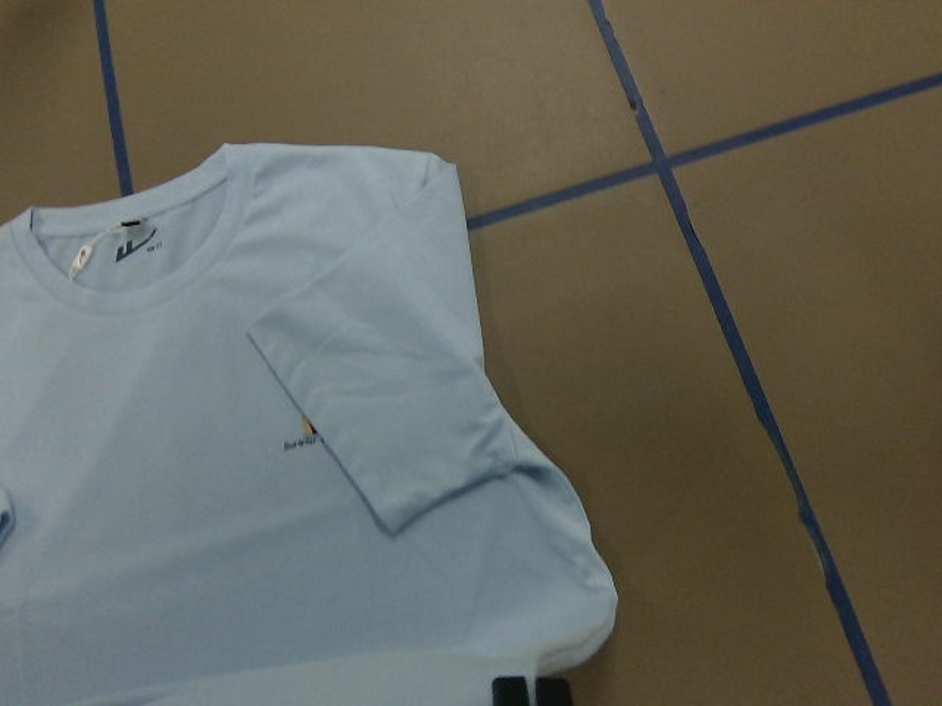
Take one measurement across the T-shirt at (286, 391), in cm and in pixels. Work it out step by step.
Real size: about 38.6 cm
Opposite edges: (267, 143), (310, 678)
Apparent size = sqrt((310 - 267)^2 + (678 - 143)^2) = 537 px
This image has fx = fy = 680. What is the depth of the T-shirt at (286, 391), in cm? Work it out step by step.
Depth = focal length * real size / apparent size = 680 * 38.6 / 537 = 48.9 cm
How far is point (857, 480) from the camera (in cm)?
42.7
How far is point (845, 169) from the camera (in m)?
0.484
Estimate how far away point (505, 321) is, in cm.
47.8
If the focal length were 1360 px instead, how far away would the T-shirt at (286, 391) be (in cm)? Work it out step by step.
Depth = focal length * real size / apparent size = 1360 * 38.6 / 537 = 97.8 cm
